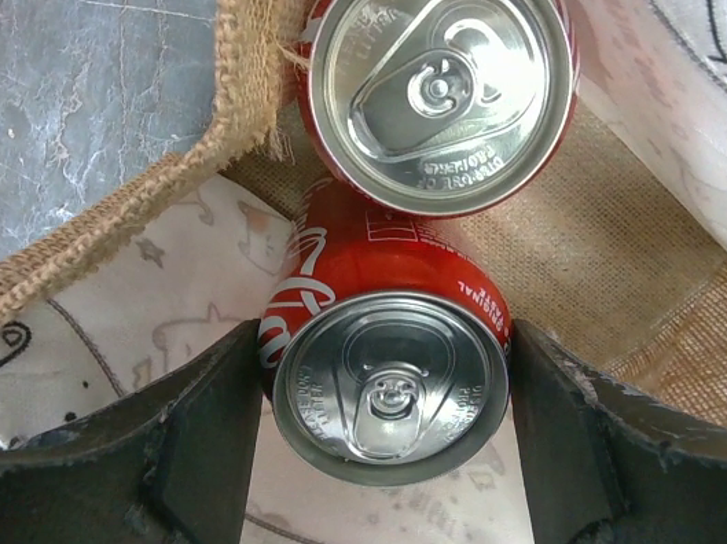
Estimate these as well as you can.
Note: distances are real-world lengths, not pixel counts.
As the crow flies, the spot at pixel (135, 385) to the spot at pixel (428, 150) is 86 millimetres.
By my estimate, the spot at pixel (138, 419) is 86 millimetres from the camera.
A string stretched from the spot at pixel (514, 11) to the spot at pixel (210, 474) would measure 104 millimetres.
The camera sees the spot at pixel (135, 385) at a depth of 128 millimetres.
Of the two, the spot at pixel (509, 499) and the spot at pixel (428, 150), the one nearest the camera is the spot at pixel (428, 150).
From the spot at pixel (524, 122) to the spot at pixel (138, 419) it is 90 millimetres.
